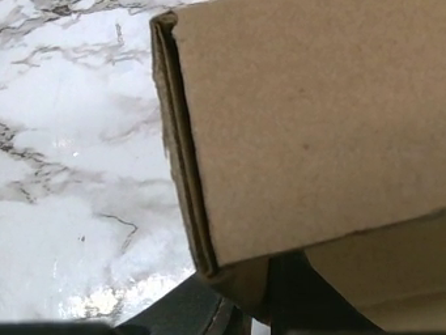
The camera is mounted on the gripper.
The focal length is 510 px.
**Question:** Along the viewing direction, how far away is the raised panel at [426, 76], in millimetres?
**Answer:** It's 51 millimetres away.

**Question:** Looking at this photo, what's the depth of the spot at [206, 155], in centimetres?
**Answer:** The camera is 5.3 centimetres from the spot at [206, 155].

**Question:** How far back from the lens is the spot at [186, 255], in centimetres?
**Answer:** Looks like 18.5 centimetres.

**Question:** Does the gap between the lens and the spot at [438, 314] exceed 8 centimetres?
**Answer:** yes

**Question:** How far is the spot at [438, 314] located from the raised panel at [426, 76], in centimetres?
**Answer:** It's about 13.7 centimetres.

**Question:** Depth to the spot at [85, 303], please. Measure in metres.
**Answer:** Depth: 0.187 metres.

